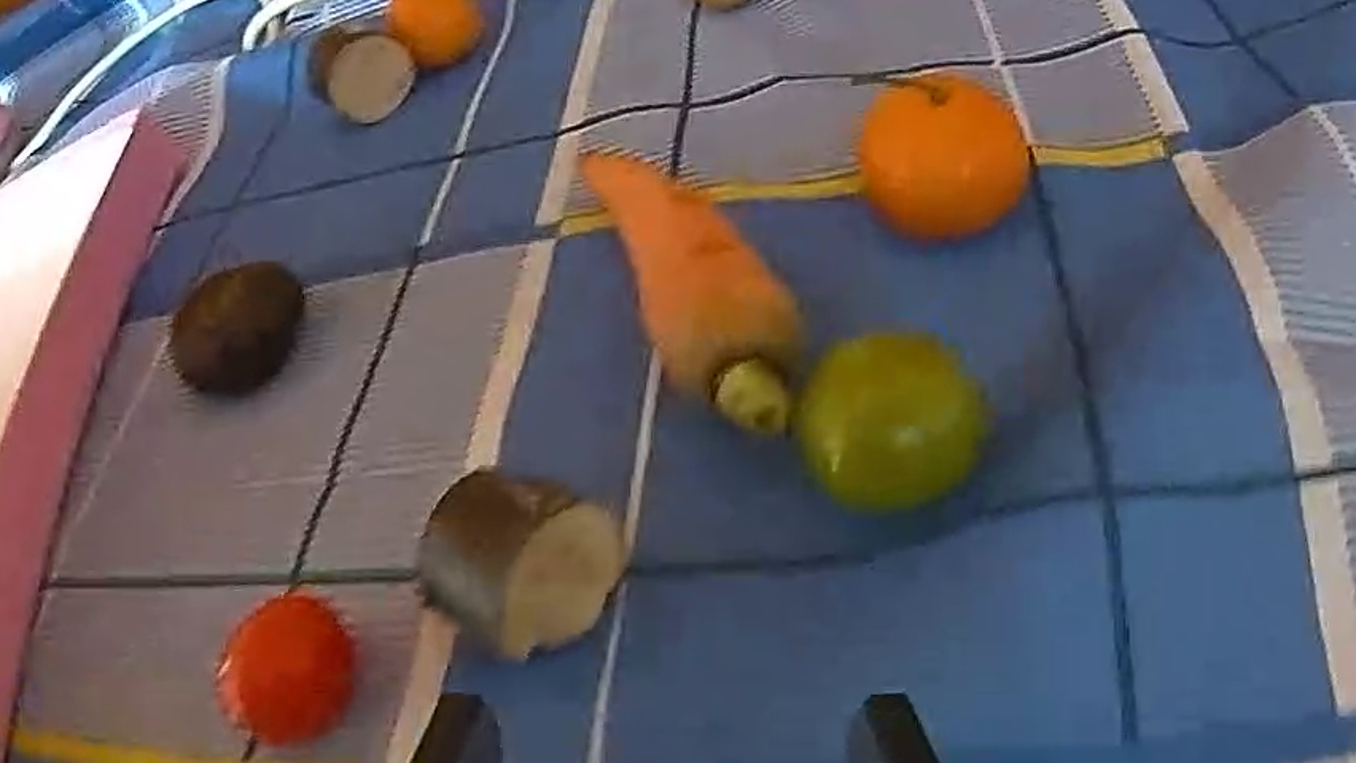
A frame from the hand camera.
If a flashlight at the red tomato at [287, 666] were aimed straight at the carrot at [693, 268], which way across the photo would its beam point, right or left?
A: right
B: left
A
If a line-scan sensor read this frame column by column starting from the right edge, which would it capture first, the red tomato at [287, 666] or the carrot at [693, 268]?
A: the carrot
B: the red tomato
A
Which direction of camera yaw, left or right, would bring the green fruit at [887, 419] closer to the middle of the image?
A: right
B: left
A
